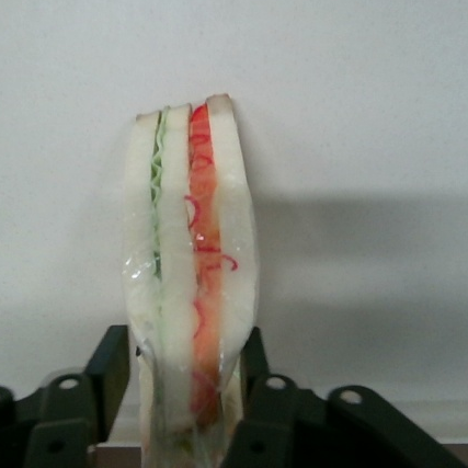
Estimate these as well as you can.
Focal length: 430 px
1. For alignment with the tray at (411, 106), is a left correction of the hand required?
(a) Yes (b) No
b
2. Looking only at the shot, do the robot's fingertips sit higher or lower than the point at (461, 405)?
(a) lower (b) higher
b
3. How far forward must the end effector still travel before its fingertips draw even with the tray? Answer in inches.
2 inches
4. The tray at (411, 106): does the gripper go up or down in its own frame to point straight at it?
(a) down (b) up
b
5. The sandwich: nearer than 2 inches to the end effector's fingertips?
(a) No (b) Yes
b
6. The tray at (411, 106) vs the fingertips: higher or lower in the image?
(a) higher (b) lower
a
